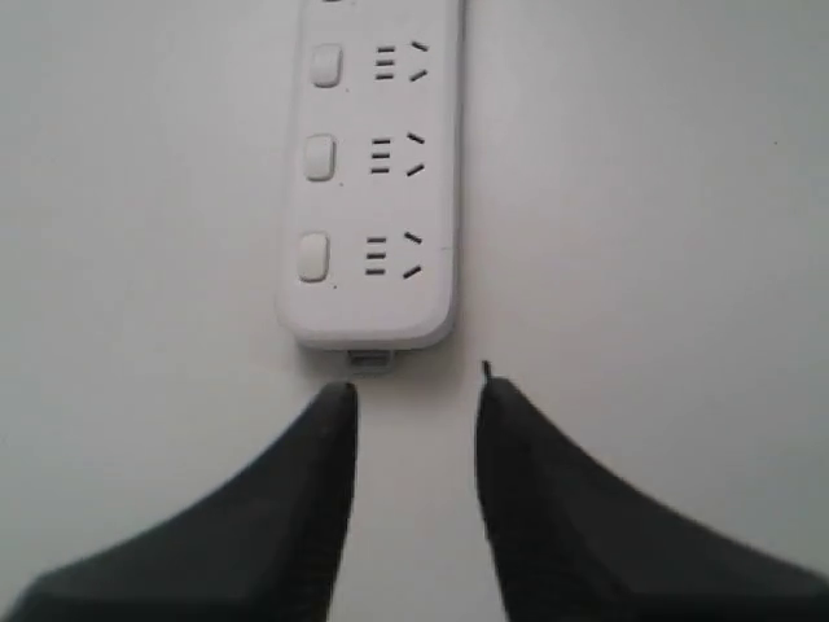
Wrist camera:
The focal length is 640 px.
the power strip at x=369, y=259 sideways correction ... Left 2 centimetres.
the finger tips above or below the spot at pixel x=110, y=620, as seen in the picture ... Above.
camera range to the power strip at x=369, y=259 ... 25 centimetres.
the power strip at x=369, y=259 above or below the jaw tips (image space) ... Above.
